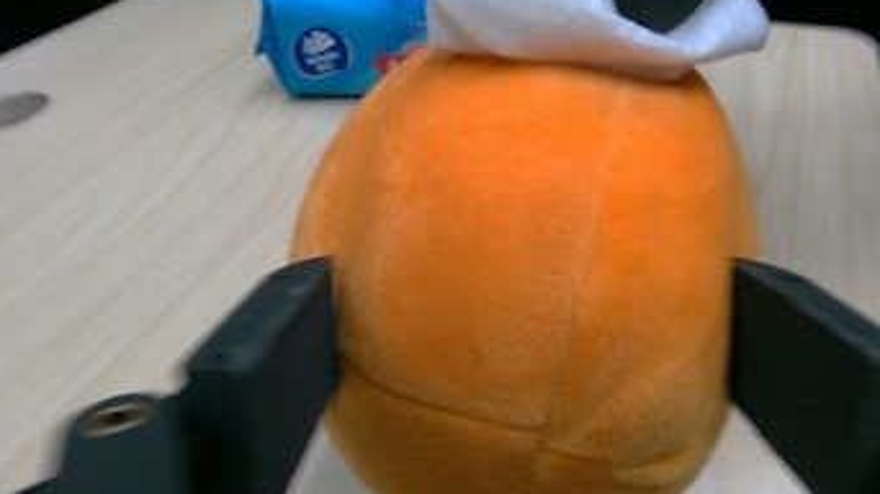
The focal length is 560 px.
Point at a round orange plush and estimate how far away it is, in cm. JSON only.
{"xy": [528, 219], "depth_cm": 7.7}
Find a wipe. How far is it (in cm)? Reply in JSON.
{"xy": [521, 3], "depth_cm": 10.3}
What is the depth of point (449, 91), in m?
0.088
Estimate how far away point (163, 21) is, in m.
0.455
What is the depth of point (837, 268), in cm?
22.5
